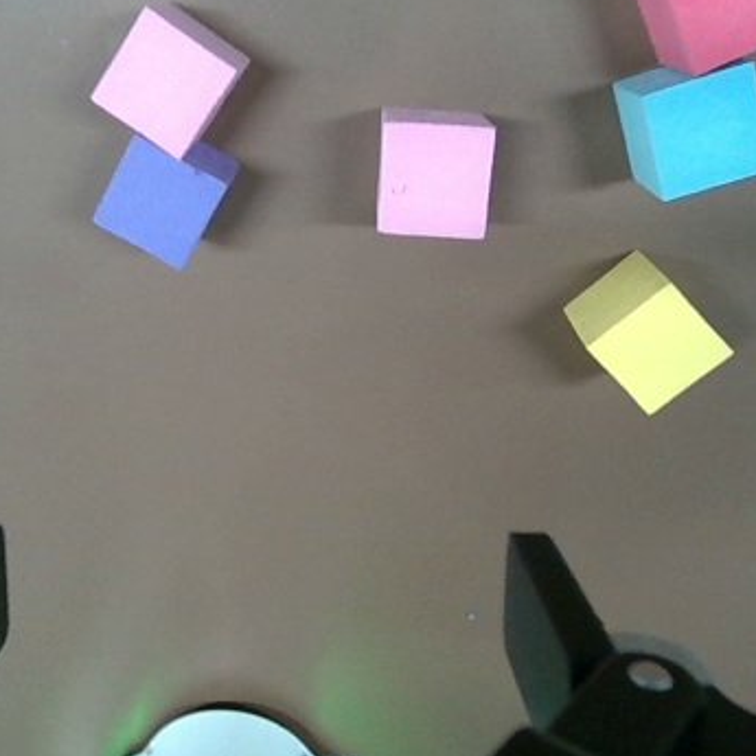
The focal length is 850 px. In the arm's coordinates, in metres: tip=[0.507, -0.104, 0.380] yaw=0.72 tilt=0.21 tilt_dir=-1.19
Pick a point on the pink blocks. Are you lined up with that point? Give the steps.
Pink blocks: pixel (172, 77)
Going straight down, the gripper lands at: (336, 183)
Offset right in the picture ≈ -0.085 m
Offset up in the picture ≈ 0.072 m
Picture right, in the arm's axes = (cos(yaw), sin(yaw)) = (cos(0.72), sin(0.72)) = (0.752, 0.659)
Picture up, in the arm's axes = (-sin(yaw), cos(yaw)) = (-0.659, 0.752)
Move = offset right × picture right + offset up × picture up = -0.085 × (0.752, 0.659) + 0.072 × (-0.659, 0.752) = (-0.111, -0.002) m
New position = tip + move = (0.507, -0.104) + (-0.111, -0.002) = (0.396, -0.106) m
Distance to move = √((-0.111)² + (-0.002)²) = 0.111 m
Lined up (within 0.02 m)? 0.111 ≥ 0.02, so no
